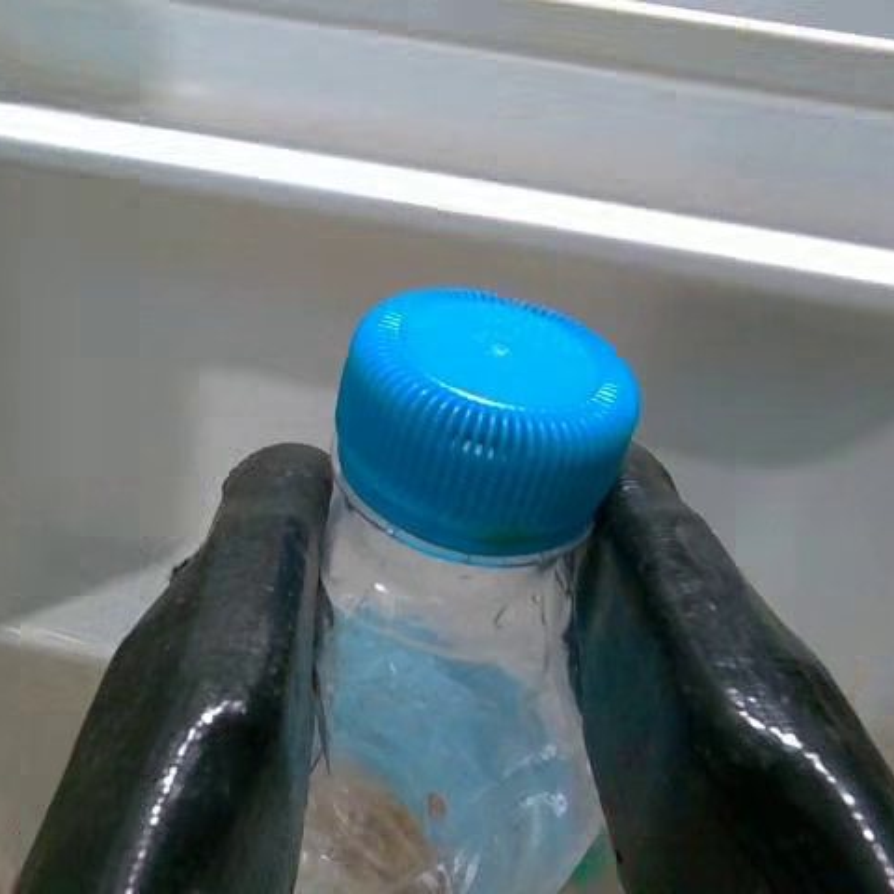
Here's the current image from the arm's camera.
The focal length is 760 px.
Where along the depth axis is the bottle at <442, 708>, counting from the camera? Roughly 91 millimetres
How wide do my fingers need to spread to hold the blue cap at <488, 419>? Roughly 30 millimetres
Estimate how far from the lens the blue cap at <488, 419> is. Roughly 69 millimetres
